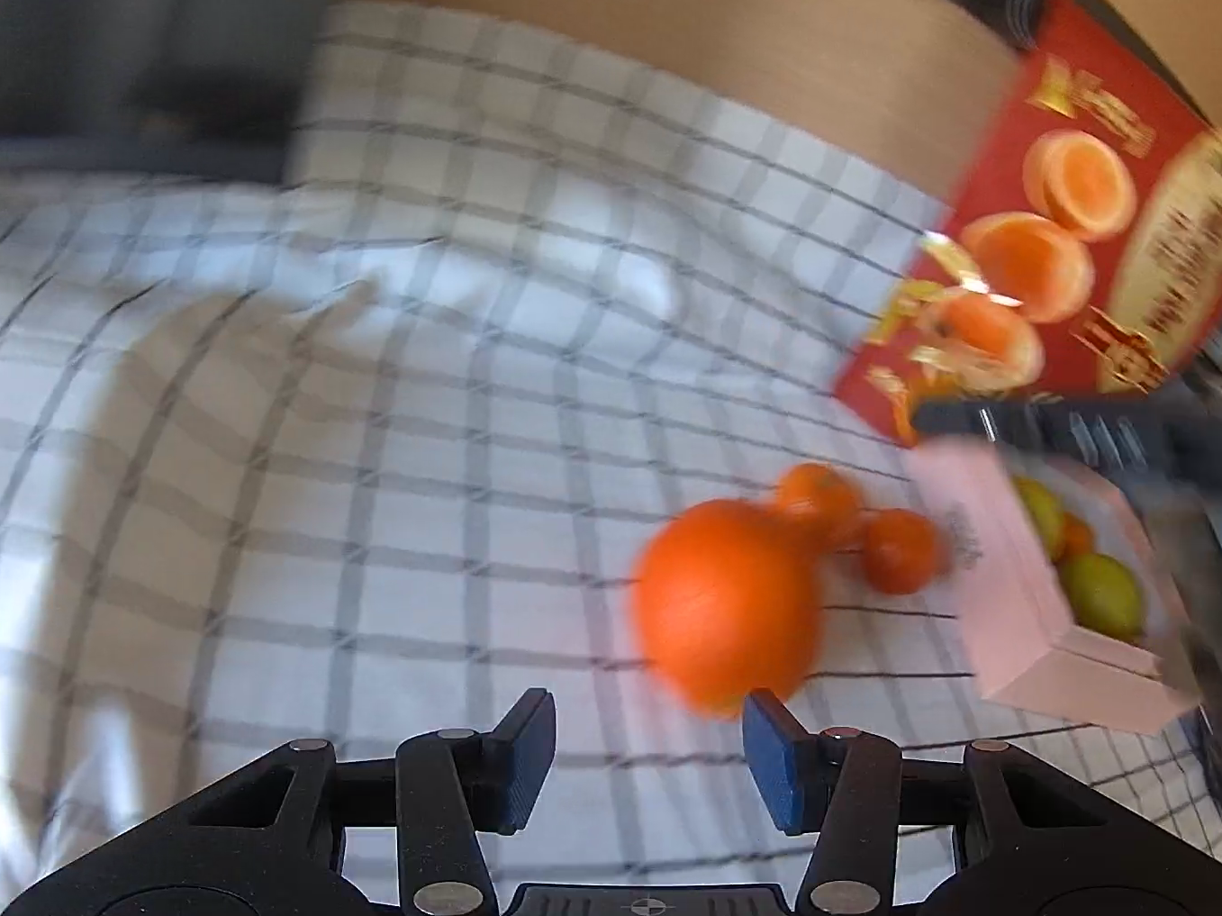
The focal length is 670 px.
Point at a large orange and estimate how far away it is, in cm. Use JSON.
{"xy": [726, 590], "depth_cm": 21.4}
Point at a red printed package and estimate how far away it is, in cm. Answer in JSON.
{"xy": [1101, 236], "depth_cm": 33.5}
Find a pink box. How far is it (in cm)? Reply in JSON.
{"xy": [1031, 659], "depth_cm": 29.4}
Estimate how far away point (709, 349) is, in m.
0.40
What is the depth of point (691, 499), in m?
0.33
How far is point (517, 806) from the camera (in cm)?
10.1
